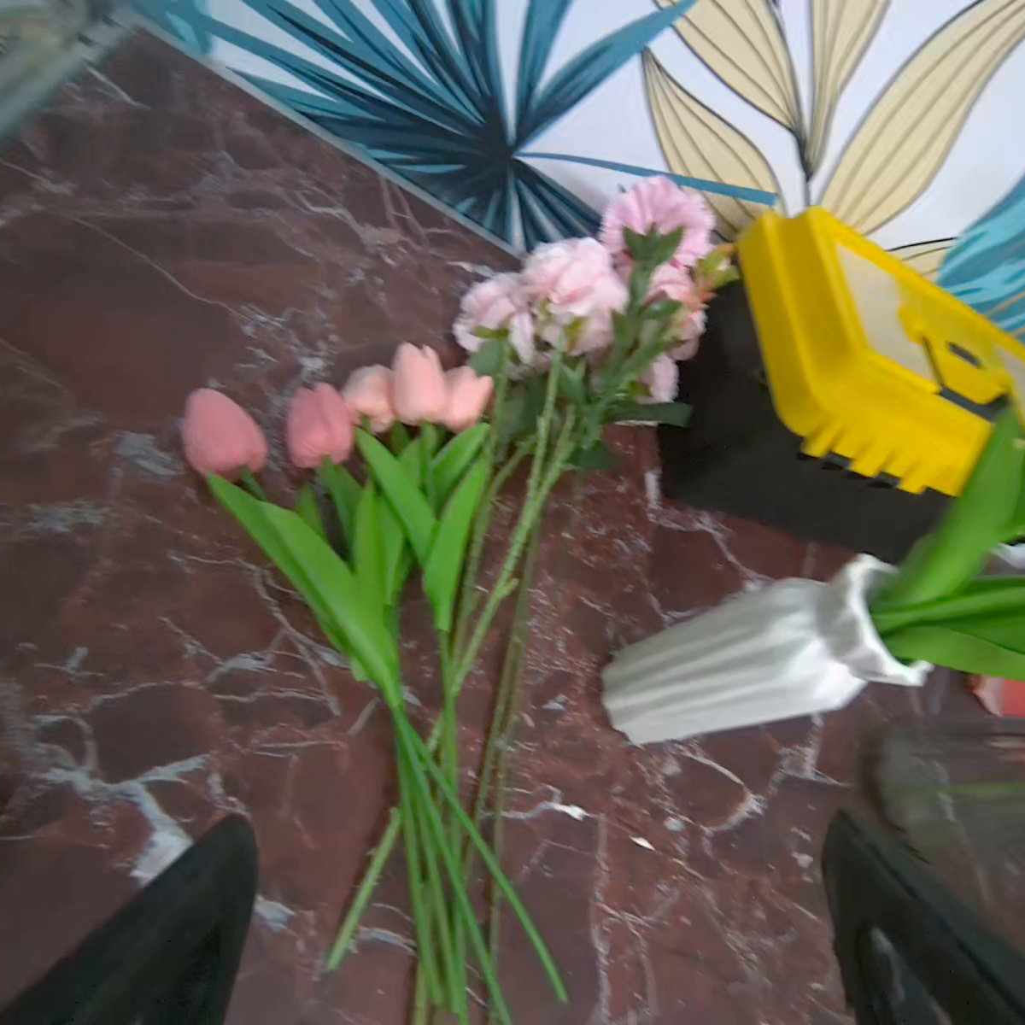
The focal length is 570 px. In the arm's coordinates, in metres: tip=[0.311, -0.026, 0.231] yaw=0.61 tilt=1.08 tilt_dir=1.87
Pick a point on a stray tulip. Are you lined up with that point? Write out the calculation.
Stray tulip: at (320, 418)
Where the gripper would land if lowered straight down: (299, 860)
Error right in the image ≈ -0.035 m (measured parallel to the ground, though from here the point appears right of the landing spot)
Error up in the image ≈ 0.199 m
Image right, in the arm's axes = (cos(yaw), sin(yaw)) = (cos(0.61), sin(0.61)) = (0.820, 0.573)
Image up, in the arm's axes = (-sin(yaw), cos(yaw)) = (-0.573, 0.820)
Move = error right × image right + error up × image up = -0.035 × (0.820, 0.573) + 0.199 × (-0.573, 0.820) = (-0.143, 0.143) m
New position = tip + move = (0.311, -0.026) + (-0.143, 0.143) = (0.168, 0.117) m
Length of the move = √((-0.143)² + 0.143²) = 0.202 m
Lined up (within 0.02 m)? 0.202 ≥ 0.02, so no
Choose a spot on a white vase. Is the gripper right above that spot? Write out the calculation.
White vase: at (781, 653)
Where the gripper would land if lowered straight down: (299, 860)
Error right in the image ≈ 0.169 m
Error up in the image ≈ 0.075 m
Image right, in the arm's axes = (cos(yaw), sin(yaw)) = (cos(0.61), sin(0.61)) = (0.820, 0.573)
Image up, in the arm's axes = (-sin(yaw), cos(yaw)) = (-0.573, 0.820)
Move = error right × image right + error up × image up = 0.169 × (0.820, 0.573) + 0.075 × (-0.573, 0.820) = (0.096, 0.158) m
New position = tip + move = (0.311, -0.026) + (0.096, 0.158) = (0.407, 0.132) m
Length of the move = √(0.096² + 0.158²) = 0.185 m
Lined up (within 0.02 m)? 0.185 ≥ 0.02, so no
